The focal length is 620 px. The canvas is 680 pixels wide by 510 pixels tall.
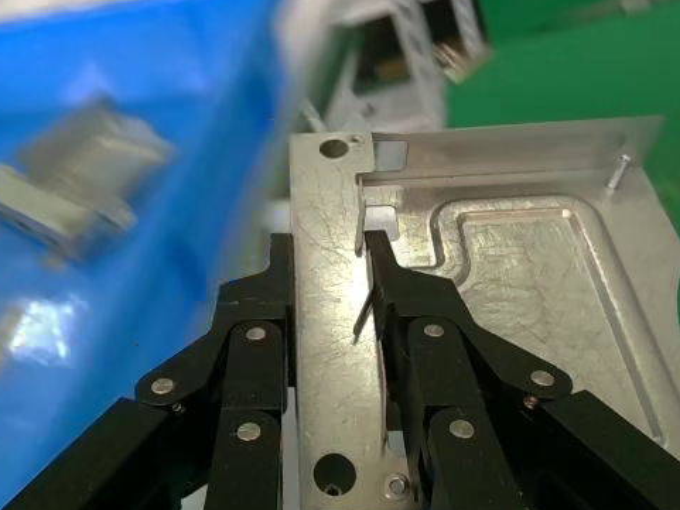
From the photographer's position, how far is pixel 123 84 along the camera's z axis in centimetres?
43.8

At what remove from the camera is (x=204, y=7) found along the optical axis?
38.9 centimetres

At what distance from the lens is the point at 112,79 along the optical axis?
43.7cm

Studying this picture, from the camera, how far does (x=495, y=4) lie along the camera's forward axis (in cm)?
139.3

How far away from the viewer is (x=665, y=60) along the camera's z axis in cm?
68.8

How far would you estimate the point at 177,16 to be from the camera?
0.396 meters

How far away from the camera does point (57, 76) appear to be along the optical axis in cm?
43.9

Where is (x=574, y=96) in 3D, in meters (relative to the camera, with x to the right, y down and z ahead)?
(0.257, -0.176, 0.698)

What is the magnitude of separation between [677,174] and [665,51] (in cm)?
20.5

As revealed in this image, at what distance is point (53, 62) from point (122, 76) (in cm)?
5.3

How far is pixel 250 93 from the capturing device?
0.327m

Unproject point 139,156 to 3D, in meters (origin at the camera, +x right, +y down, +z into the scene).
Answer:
(-0.122, -0.060, 0.363)

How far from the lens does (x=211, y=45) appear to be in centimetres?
40.7

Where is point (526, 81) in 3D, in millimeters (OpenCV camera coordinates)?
(220, -208, 748)
